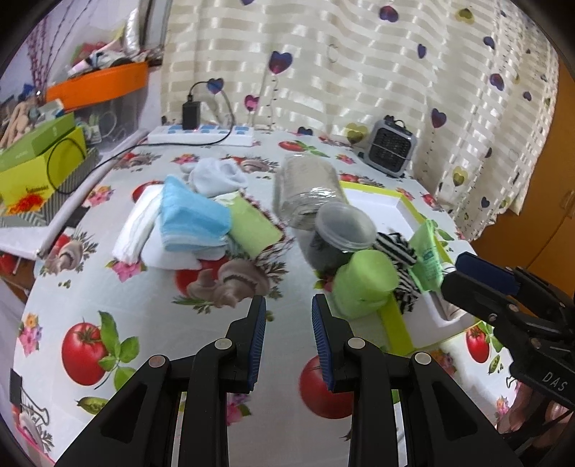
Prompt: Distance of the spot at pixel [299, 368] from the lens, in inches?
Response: 6.8 in

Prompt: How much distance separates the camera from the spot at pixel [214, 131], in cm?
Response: 44.0 cm

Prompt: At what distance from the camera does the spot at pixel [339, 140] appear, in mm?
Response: 608 mm

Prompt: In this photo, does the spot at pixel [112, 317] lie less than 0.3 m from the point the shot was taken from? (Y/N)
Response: Y

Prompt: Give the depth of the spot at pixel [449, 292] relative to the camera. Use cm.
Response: 10.0 cm

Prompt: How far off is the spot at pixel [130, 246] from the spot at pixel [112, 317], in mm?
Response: 76 mm

